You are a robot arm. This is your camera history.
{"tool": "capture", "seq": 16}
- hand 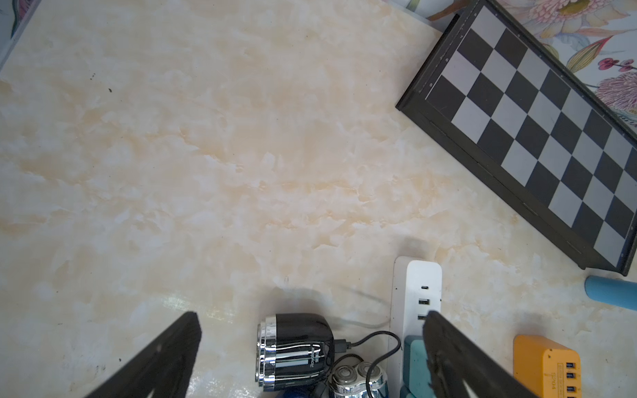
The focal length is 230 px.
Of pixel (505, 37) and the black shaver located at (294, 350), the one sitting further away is pixel (505, 37).
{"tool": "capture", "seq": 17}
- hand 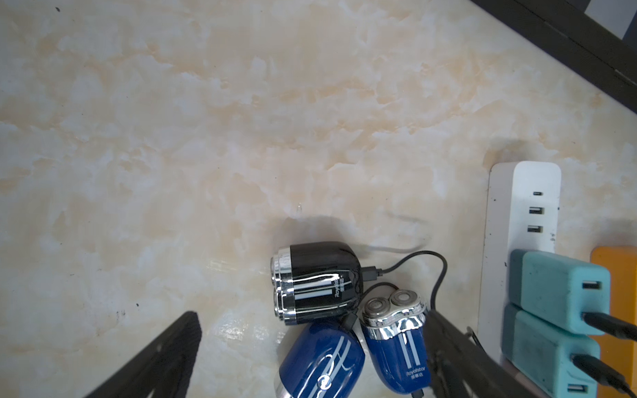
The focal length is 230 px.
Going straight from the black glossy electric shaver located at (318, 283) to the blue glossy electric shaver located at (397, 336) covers 7.0 cm.
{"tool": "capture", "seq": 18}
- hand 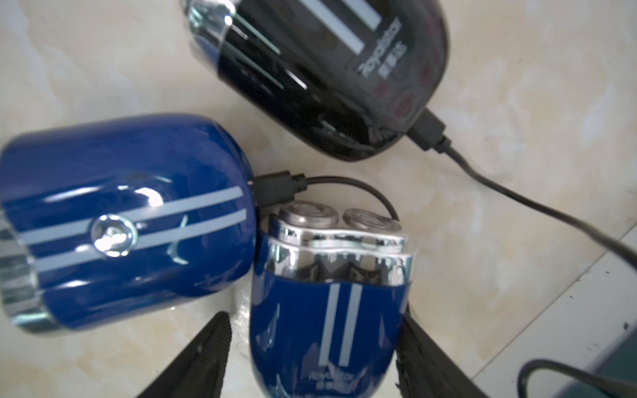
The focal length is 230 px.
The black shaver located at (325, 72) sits 5.9 cm from the camera.
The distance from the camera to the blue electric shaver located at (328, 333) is 6.8 cm.
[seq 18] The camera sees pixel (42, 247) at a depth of 4.9 cm.
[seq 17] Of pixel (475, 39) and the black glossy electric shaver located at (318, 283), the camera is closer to the black glossy electric shaver located at (318, 283).
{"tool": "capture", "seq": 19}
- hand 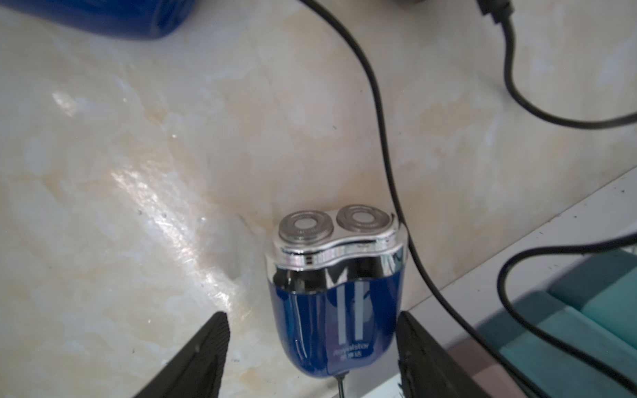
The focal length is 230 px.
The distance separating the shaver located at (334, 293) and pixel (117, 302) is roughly 9.5 cm.
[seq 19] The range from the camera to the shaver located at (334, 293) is 8.1 cm.
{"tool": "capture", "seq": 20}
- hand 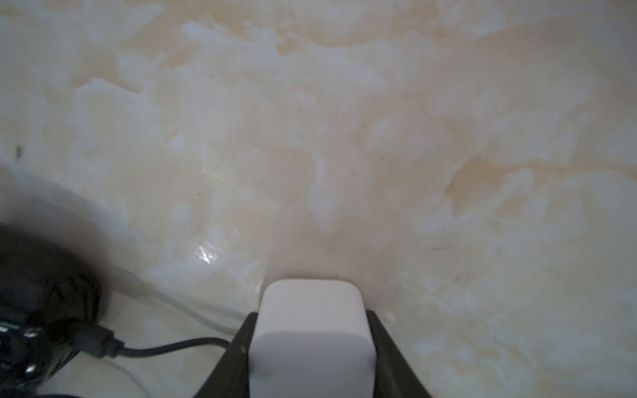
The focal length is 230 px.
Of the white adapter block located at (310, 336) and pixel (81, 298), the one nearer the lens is the white adapter block located at (310, 336).
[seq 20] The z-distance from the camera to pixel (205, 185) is 8.7 cm.
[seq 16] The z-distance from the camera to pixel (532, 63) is 27.4 cm.
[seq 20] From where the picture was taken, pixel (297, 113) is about 7.8 cm away.
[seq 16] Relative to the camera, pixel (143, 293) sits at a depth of 20.7 cm.
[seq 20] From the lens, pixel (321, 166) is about 8.2 cm away.
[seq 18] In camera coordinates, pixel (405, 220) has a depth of 10.5 cm.
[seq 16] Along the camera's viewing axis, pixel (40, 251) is 19.4 cm out.
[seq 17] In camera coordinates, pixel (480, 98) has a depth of 20.8 cm.
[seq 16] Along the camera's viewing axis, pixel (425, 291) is 23.7 cm out.
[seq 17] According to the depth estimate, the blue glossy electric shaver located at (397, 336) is 17.4 cm from the camera.
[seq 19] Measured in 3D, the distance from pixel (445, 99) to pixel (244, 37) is 8.5 cm.
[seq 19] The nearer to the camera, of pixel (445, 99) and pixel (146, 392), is pixel (146, 392).
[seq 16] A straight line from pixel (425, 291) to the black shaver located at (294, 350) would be 13.8 cm long.
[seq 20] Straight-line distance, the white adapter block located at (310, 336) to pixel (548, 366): 9.9 cm.
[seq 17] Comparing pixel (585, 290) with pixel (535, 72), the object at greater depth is pixel (535, 72).
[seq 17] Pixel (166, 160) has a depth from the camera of 18.8 cm.
